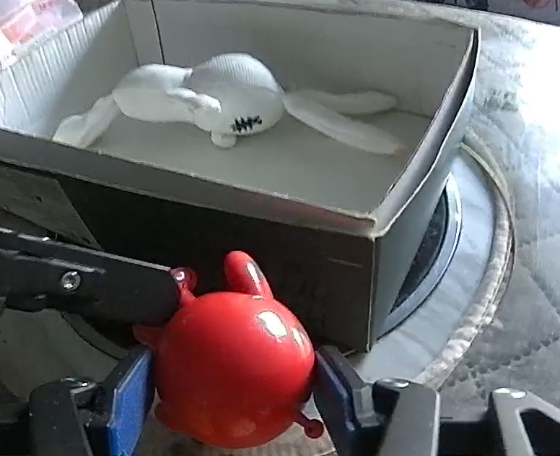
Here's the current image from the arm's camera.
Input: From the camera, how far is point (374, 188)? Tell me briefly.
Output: The z-distance from the camera to point (374, 188) is 28.0 cm.
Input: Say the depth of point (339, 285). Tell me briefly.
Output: The depth at point (339, 285) is 19.5 cm.
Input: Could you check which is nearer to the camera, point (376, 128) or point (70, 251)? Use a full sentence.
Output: For point (376, 128) versus point (70, 251), closer to the camera is point (70, 251).
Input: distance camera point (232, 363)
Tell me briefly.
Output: Judging by eye, point (232, 363) is 12.4 cm from the camera.
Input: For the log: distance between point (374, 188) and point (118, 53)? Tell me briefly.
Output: As the crow flies, point (374, 188) to point (118, 53) is 24.8 cm.
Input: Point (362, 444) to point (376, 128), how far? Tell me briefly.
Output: The distance from point (362, 444) to point (376, 128) is 23.4 cm.
